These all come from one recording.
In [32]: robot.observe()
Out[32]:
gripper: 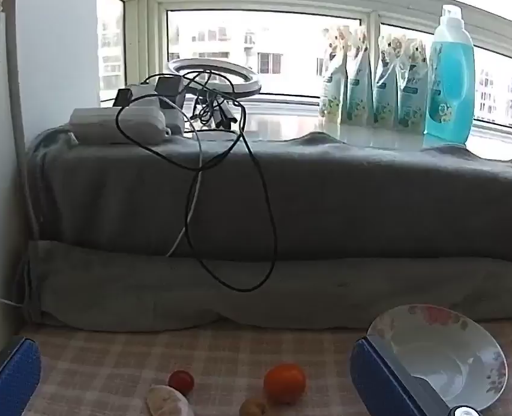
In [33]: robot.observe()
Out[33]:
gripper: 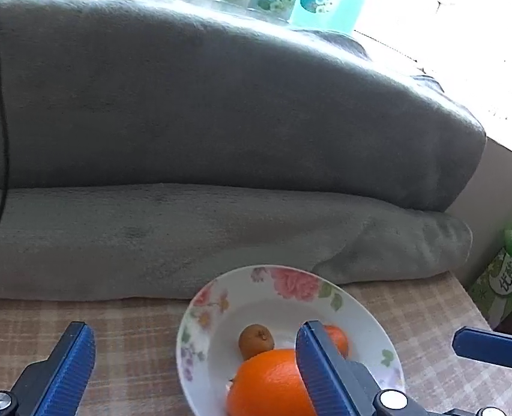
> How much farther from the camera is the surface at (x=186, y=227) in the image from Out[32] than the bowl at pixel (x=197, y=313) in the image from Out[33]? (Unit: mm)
178 mm
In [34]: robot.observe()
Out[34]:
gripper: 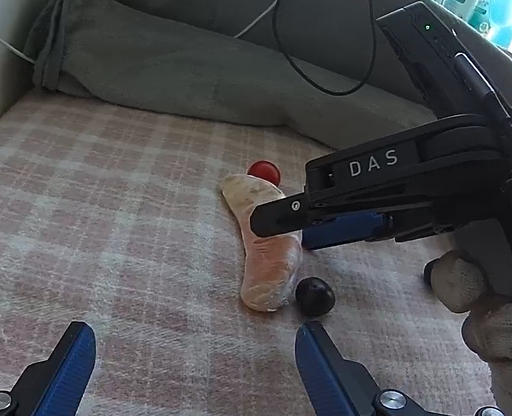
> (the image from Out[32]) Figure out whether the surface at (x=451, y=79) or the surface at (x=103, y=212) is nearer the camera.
The surface at (x=103, y=212)
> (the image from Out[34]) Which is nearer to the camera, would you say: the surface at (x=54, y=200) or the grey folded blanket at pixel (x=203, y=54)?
The surface at (x=54, y=200)
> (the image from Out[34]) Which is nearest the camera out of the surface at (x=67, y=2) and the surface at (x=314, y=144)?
The surface at (x=67, y=2)
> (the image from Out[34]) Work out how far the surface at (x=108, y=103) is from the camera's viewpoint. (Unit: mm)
About 304 mm
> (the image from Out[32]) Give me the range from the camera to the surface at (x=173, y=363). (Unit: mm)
About 363 mm
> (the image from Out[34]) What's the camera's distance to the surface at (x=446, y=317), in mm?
About 251 mm
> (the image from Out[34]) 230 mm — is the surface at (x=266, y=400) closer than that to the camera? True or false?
True
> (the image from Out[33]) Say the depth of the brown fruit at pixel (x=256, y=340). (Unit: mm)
About 248 mm
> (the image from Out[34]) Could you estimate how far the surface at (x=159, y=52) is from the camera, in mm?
About 314 mm
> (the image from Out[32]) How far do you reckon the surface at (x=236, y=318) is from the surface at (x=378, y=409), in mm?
About 349 mm
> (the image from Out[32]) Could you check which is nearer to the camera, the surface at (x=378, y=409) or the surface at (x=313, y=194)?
The surface at (x=378, y=409)
